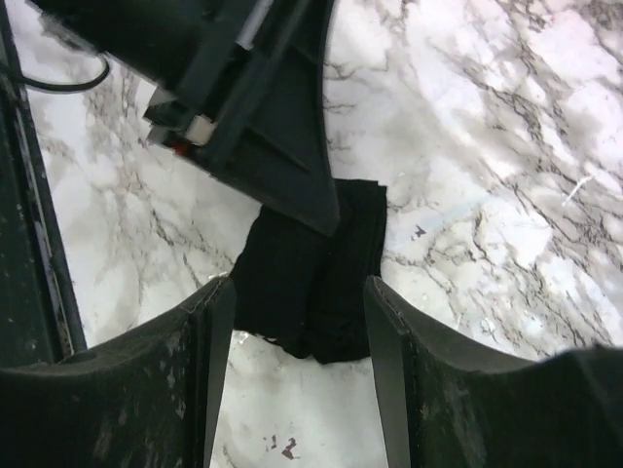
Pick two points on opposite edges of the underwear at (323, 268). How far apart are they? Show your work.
Physical span ≈ 7.0 cm
Endpoints: (238, 257), (370, 275)
Apparent span = √((370 − 238)² + (275 − 257)²) = 133 px
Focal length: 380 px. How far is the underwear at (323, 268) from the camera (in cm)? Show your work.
Distance from the camera = focal length × physical span ÷ apparent span = 380 × 7.0 ÷ 133 = 20.0 cm
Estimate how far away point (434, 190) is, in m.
0.228
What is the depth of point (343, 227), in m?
0.212
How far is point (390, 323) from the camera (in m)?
0.097
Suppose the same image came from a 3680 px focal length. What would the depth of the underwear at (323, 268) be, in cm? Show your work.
Distance from the camera = focal length × physical span ÷ apparent span = 3680 × 7.0 ÷ 133 = 193.7 cm
